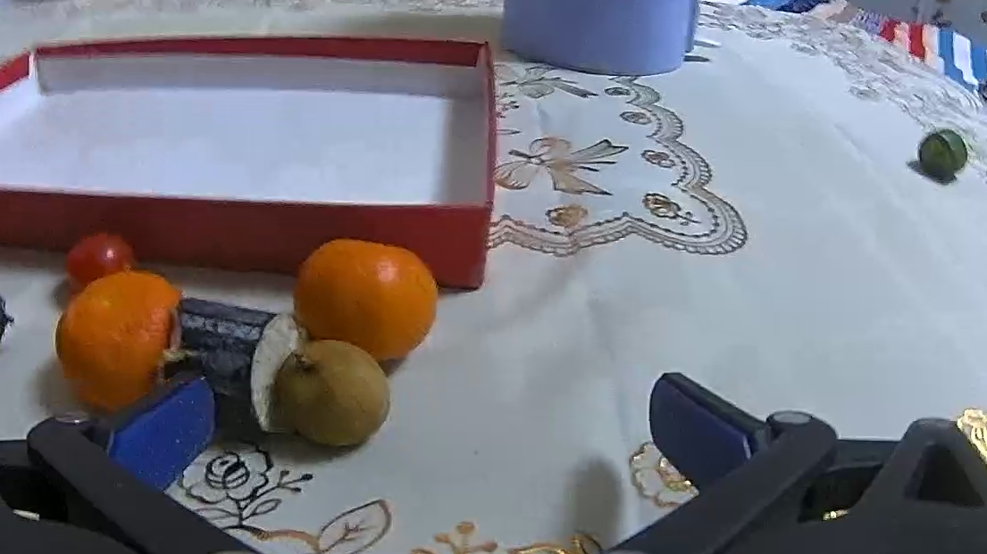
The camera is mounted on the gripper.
(1) If you packed items into a bag while scanning the picture left to right, would the red cherry tomato near x=100, y=256 go in after the small tan fruit near x=328, y=392?
Solution: No.
(2) If the red cherry tomato near x=100, y=256 should be pushed toward the small tan fruit near x=328, y=392, do the fingers go on its left or right side in the camera image?
Solution: Left.
(3) In a top-to-bottom list of what's in the photo, would the red cherry tomato near x=100, y=256 be placed after the small tan fruit near x=328, y=392?
Solution: No.
(4) In OpenGL-style texture coordinates with v = 0 at the bottom of the image, which has the smaller v, the red cherry tomato near x=100, y=256 or the small tan fruit near x=328, y=392?
Solution: The small tan fruit.
